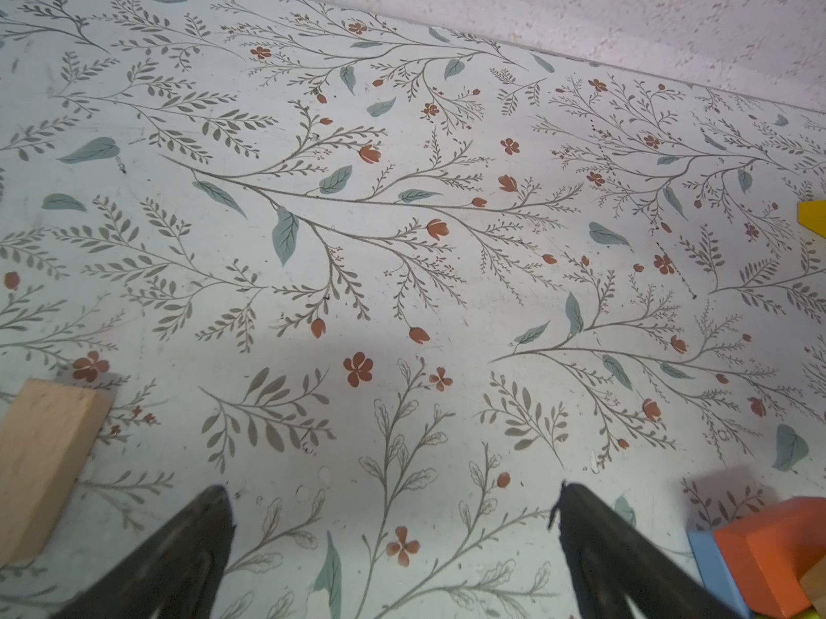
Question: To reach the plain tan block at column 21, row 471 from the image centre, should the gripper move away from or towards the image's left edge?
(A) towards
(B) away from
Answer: A

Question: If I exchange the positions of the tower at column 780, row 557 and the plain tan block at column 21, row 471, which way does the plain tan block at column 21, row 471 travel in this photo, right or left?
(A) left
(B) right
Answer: B

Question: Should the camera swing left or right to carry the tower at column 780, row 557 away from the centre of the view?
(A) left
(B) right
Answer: A

